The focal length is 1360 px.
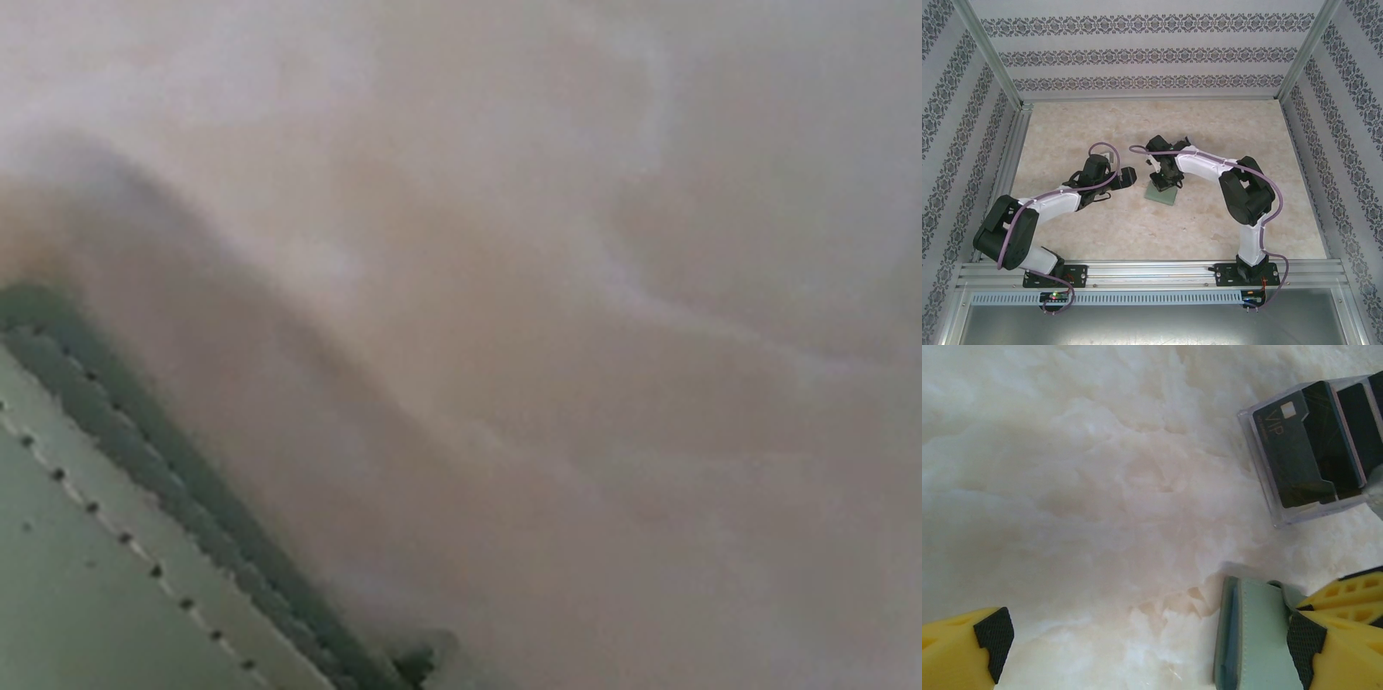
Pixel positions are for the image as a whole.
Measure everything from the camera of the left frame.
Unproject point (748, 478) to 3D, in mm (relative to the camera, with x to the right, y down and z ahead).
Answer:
(21, 10, 106)

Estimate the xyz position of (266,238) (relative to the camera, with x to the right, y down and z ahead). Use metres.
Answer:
(-0.014, -0.008, 0.100)

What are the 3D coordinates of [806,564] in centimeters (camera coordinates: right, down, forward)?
(2.6, 1.7, 10.8)

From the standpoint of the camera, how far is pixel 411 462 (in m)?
0.104

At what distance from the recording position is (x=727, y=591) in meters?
0.108

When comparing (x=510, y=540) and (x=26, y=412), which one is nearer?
(x=26, y=412)

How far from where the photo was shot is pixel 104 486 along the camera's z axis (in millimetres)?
84

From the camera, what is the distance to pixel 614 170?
10.1 centimetres

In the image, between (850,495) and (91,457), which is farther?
(850,495)

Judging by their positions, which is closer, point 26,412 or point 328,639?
point 26,412

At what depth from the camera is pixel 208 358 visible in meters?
0.101

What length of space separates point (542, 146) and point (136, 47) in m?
0.030

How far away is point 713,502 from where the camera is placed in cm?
10.6

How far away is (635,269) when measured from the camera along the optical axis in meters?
0.103

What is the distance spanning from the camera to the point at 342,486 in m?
0.104

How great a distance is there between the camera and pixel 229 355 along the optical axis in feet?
0.333

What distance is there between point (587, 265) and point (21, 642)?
1.90 inches

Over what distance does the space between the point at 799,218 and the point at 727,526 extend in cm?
2.3

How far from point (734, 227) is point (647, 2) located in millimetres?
17

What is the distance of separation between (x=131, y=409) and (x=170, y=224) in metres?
0.014

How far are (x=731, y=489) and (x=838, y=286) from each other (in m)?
0.016
